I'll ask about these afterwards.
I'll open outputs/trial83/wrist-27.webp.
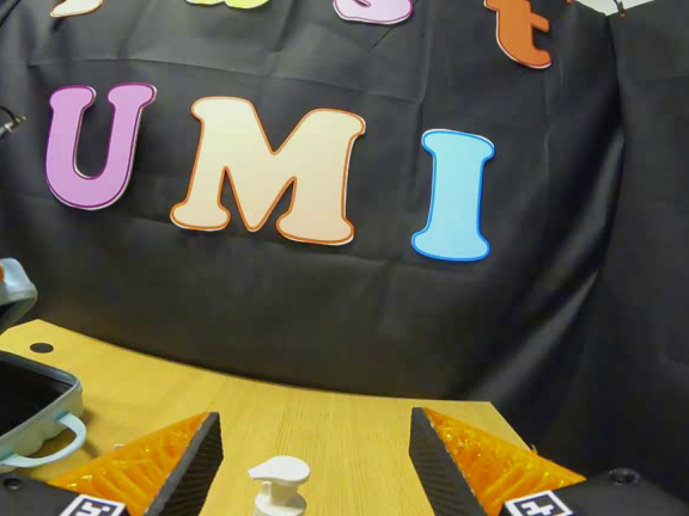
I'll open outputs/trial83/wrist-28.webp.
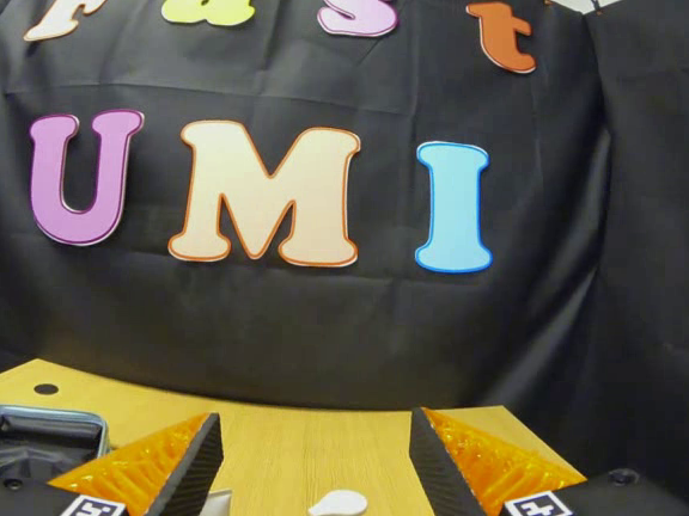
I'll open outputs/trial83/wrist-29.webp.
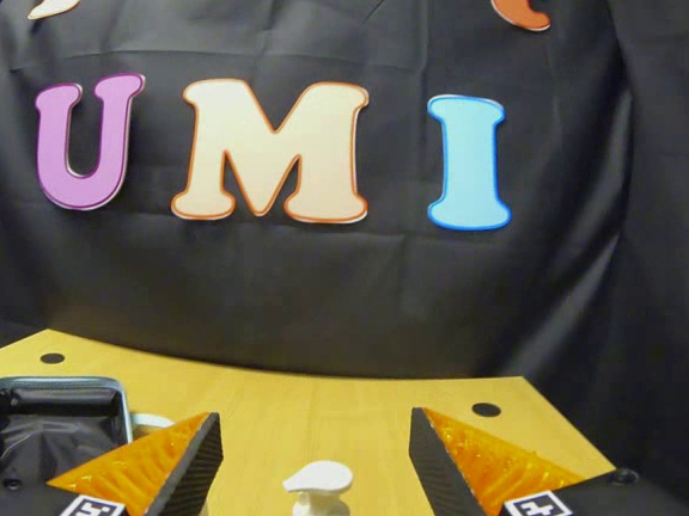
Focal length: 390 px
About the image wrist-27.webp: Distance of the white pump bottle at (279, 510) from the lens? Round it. About 0.26 m
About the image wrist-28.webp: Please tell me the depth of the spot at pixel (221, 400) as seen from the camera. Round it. About 0.74 m
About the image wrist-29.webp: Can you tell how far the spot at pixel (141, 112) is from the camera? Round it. About 0.64 m
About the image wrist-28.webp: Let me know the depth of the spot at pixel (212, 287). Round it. About 0.71 m
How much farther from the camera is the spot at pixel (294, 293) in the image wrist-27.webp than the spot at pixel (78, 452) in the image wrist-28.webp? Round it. 0.36 m
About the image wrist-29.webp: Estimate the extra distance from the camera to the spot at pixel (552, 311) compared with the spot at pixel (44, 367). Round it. About 0.21 m
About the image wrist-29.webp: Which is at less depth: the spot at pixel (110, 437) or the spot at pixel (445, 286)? The spot at pixel (110, 437)
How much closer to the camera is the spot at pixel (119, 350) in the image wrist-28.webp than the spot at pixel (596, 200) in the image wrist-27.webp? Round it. 0.12 m
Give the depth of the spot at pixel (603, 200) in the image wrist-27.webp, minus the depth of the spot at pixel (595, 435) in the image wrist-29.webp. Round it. 0.13 m
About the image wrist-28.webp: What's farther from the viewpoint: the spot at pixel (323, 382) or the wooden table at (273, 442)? The spot at pixel (323, 382)
